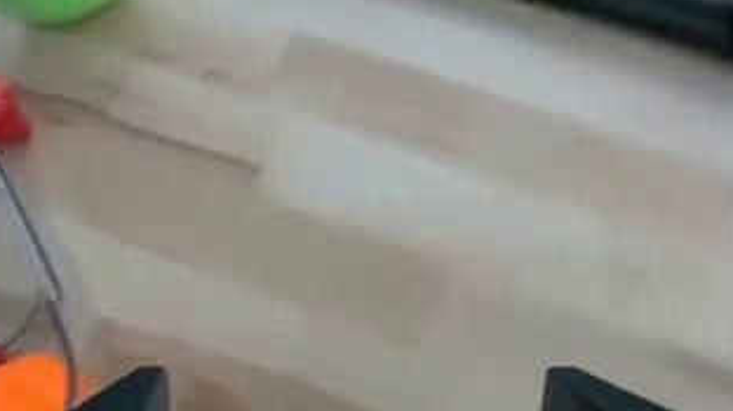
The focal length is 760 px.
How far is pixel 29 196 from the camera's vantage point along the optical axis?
357 millimetres

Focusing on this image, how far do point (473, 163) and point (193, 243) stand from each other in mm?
135

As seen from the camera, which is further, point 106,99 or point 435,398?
point 106,99

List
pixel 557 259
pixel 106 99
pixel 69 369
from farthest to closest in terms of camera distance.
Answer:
pixel 106 99
pixel 557 259
pixel 69 369

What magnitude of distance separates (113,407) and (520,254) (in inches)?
11.03

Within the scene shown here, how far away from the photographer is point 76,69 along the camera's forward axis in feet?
1.253

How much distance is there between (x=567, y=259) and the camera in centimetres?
34.8

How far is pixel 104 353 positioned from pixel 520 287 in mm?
187

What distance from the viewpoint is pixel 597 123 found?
14.65 inches

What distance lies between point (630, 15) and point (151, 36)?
0.234m

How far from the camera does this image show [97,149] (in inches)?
14.43

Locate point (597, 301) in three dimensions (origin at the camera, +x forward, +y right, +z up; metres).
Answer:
(0.342, 0.101, -0.043)

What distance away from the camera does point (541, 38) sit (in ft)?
1.274

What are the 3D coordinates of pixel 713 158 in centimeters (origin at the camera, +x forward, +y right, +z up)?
(36.6, 15.8, 2.1)

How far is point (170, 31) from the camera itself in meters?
0.390

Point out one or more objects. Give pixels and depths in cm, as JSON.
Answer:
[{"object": "tupperware", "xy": [15, 203], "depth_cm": 35.6}]

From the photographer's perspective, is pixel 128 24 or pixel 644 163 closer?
pixel 644 163

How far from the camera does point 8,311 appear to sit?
337 mm
